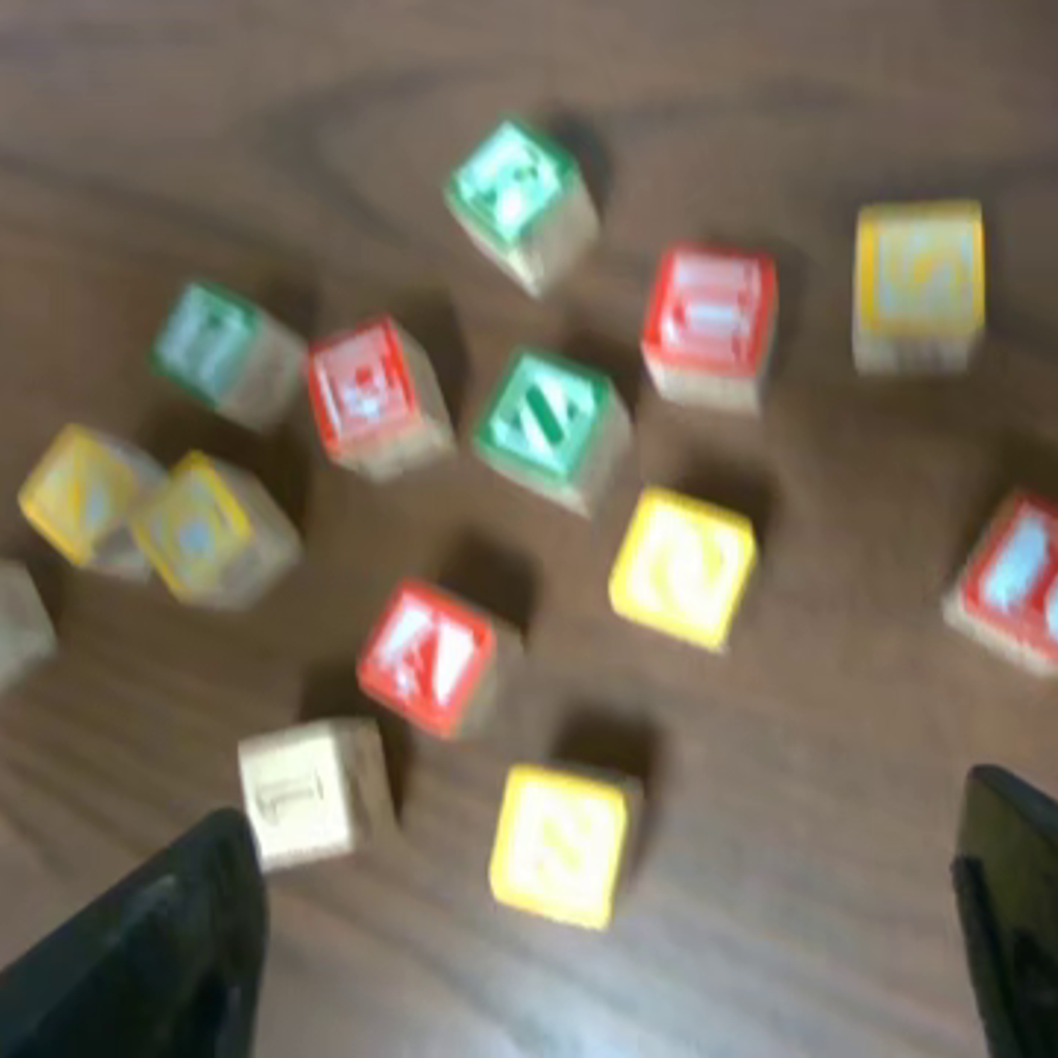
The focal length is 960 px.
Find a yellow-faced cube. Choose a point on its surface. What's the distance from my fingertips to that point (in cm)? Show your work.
Where the fingertips would meet: at (579, 874), depth ≈ 9.5 cm
Yellow-faced cube: at (686, 559), depth ≈ 23.5 cm
Forward = object depth - fingertip depth = 23.5 - 9.5 = 14.0 cm
Right of the fingertips ≈ 2.6 cm
Down from the fingertips ≈ -2.6 cm
Total distance = √(forward² + right² + down²) = √(14.0² + 2.6² + (-2.6)²) = 14.5 cm
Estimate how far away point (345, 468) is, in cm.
29.5
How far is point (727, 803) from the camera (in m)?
0.252
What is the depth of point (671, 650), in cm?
26.2
